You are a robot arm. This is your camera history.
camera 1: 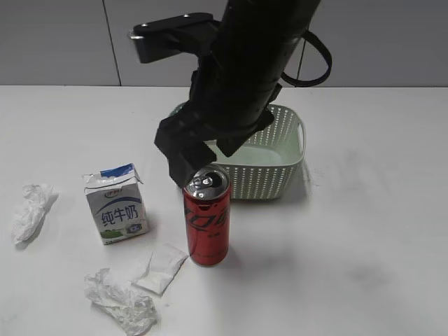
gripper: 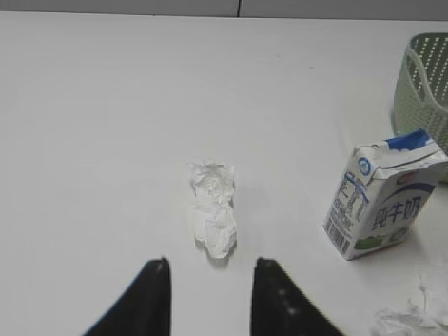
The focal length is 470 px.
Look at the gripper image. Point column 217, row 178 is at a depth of 0.401 metres.
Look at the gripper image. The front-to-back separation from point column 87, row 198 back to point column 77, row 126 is 0.065 metres.
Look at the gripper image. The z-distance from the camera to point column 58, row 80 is 0.529 metres.
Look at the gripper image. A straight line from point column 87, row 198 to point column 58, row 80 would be 0.186 metres long.
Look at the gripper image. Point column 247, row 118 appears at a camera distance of 0.507 metres.
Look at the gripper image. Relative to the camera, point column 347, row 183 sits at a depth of 0.353 metres.
